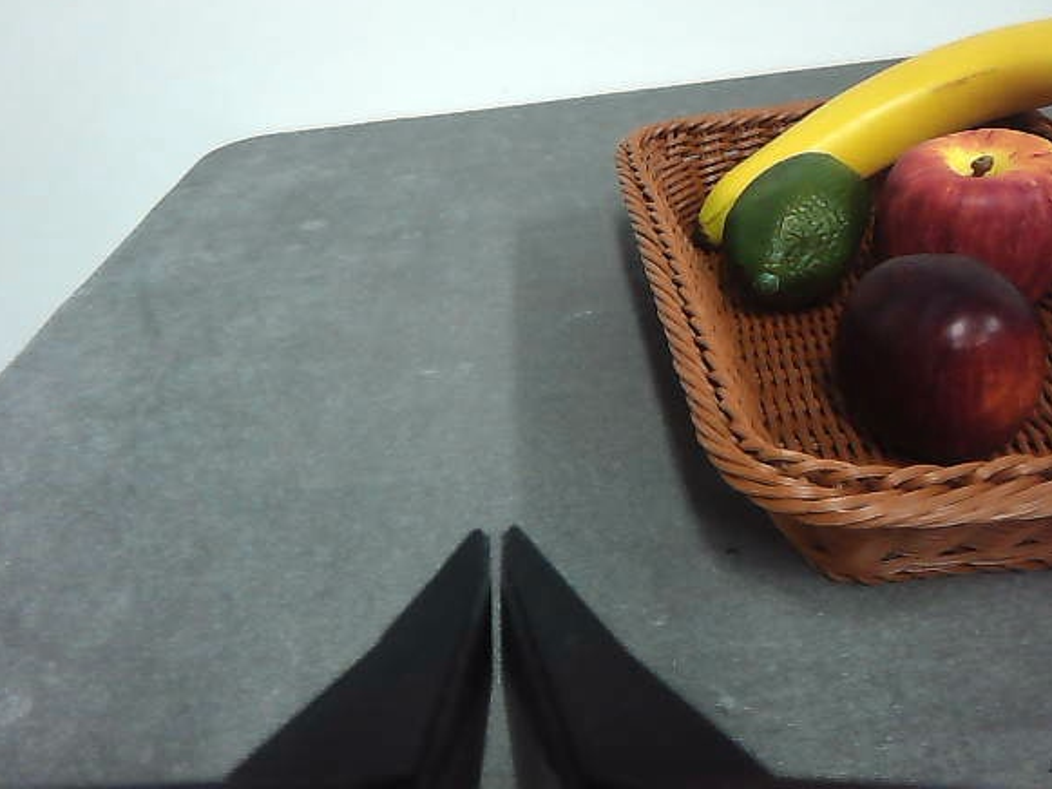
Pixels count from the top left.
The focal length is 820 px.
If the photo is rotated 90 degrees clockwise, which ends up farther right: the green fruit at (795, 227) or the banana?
the banana

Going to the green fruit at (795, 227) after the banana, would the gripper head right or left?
left

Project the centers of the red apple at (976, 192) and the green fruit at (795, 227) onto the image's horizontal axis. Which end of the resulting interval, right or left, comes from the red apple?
right

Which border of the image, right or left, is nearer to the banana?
right

